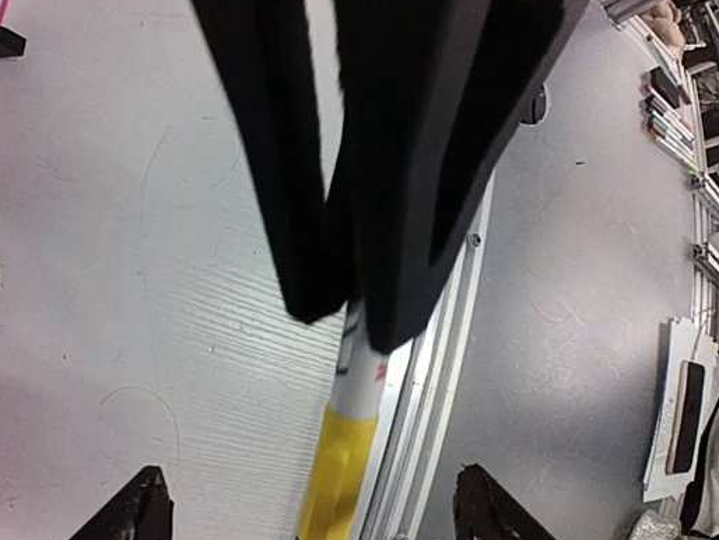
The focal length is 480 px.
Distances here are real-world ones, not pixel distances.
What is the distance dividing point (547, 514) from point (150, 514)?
43.9 centimetres

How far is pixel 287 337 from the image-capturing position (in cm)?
31.6

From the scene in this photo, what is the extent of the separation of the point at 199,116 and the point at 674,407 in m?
0.63

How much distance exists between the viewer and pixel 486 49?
0.245ft

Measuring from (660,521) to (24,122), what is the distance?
0.77m

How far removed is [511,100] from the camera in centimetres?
7.5

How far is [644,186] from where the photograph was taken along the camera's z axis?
21.52 inches

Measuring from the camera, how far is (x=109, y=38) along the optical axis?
277mm

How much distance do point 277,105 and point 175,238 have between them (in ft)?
0.83

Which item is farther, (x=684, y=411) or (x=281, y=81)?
(x=684, y=411)

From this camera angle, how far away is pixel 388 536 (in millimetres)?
320

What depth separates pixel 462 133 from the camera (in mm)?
76

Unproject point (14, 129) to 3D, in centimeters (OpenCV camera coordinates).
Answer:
(-22.3, -9.0, 24.3)

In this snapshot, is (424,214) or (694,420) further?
(694,420)

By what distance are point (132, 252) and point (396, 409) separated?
0.21 m

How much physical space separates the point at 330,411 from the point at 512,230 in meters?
0.36

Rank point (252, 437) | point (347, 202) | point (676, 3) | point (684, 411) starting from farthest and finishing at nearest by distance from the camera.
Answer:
point (676, 3) > point (684, 411) > point (252, 437) > point (347, 202)

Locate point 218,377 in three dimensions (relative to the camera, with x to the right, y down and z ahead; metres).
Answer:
(-0.089, 0.070, 0.292)

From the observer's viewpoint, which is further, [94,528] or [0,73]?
[0,73]

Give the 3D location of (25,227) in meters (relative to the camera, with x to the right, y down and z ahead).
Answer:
(-0.205, -0.025, 0.243)

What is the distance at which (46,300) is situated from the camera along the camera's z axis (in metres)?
0.25

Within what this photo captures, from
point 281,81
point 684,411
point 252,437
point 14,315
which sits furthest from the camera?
point 684,411

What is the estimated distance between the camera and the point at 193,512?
0.892 ft
